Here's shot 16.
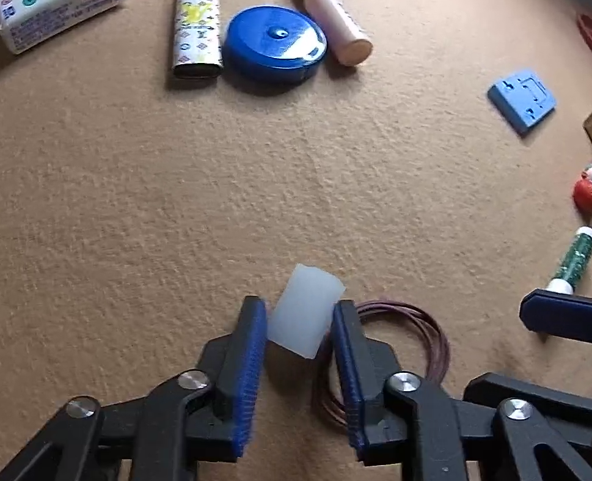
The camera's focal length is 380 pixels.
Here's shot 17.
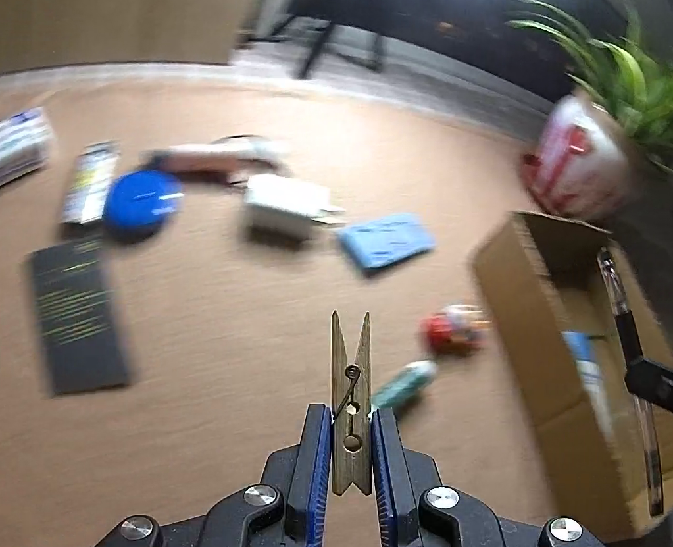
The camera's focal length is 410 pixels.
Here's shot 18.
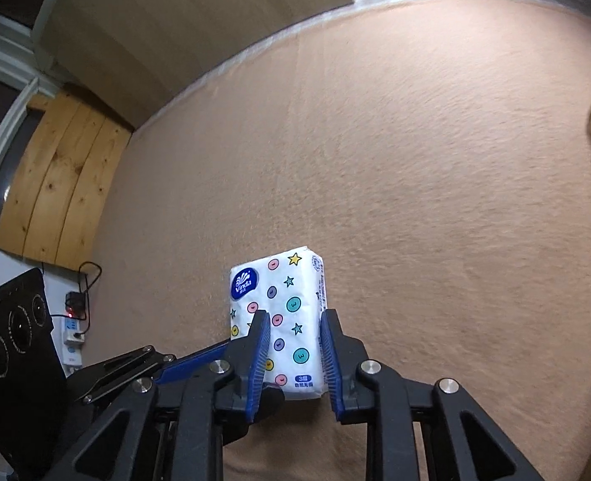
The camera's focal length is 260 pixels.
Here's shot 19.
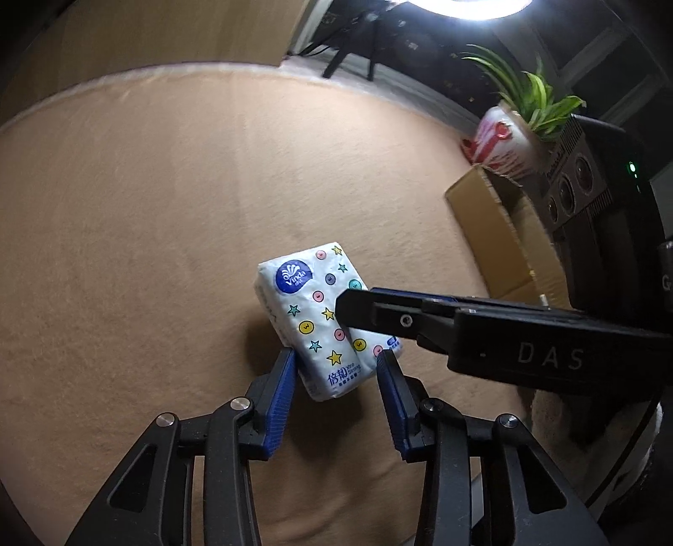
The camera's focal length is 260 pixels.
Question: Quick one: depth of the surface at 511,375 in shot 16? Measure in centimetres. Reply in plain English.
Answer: 14.7 cm.

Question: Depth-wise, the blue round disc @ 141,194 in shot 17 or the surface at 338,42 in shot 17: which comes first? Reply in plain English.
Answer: The blue round disc @ 141,194 in shot 17.

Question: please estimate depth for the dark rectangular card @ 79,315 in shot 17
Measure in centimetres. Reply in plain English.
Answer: It's roughly 19.3 cm from the lens.

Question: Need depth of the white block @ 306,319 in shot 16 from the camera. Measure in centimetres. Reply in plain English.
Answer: 12.8 cm from the camera.

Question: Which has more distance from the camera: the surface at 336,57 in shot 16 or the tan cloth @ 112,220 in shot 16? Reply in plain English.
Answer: That would be the surface at 336,57 in shot 16.

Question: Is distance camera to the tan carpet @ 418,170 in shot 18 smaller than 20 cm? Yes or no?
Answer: Yes.

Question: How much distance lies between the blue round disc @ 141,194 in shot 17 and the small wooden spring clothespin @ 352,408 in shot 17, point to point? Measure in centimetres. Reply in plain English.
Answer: Close to 20.1 cm.

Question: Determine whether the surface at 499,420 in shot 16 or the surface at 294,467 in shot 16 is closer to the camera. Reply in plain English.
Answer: Pretty sure it's the surface at 499,420 in shot 16.

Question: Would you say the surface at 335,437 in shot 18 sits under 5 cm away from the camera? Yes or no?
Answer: No.

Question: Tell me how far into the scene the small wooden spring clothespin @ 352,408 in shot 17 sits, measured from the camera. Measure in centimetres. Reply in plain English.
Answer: The depth is 11.8 cm.

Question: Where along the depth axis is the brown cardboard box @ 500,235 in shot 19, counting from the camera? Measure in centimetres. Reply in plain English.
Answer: Depth: 23.5 cm.

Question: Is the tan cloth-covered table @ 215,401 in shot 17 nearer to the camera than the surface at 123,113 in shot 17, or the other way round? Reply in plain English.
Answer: The tan cloth-covered table @ 215,401 in shot 17.

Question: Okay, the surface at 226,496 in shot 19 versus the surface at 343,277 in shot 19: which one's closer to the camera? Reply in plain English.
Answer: The surface at 226,496 in shot 19, it seems.

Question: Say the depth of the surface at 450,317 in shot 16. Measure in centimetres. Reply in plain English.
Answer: That's 15.0 cm.

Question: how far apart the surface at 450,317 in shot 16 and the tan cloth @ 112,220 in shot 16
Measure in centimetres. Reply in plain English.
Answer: Estimated: 14.2 cm.

